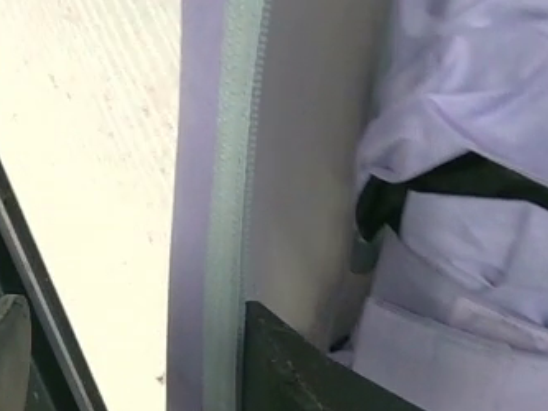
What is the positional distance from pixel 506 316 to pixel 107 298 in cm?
16.9

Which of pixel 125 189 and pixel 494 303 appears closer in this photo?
pixel 494 303

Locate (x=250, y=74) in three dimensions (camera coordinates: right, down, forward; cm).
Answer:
(-0.4, -2.0, 11.0)

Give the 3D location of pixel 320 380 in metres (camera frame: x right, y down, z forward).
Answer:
(0.006, 0.024, 0.100)

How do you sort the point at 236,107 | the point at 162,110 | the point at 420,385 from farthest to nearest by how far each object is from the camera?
the point at 162,110 → the point at 420,385 → the point at 236,107

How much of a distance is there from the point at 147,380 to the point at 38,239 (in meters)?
0.07

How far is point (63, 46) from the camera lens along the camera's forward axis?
25.0cm

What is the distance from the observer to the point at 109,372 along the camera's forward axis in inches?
11.24

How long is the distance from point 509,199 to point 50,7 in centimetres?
17.8

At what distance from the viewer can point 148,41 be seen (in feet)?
0.76

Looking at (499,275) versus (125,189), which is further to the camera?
(125,189)

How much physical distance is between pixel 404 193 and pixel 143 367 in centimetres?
15.8

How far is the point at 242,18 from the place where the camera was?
107 mm

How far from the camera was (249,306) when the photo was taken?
0.448 feet

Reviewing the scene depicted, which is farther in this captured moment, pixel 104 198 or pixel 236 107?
pixel 104 198

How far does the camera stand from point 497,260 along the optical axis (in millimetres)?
142

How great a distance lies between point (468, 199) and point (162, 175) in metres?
0.13

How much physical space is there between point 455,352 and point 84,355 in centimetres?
18.4

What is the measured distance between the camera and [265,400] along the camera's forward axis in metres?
0.11

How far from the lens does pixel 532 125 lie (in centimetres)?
12.6

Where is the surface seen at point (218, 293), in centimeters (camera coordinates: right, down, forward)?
(-1.0, 1.5, 12.2)

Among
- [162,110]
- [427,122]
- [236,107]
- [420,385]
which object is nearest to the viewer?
[236,107]

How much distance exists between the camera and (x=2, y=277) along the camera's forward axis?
0.992ft
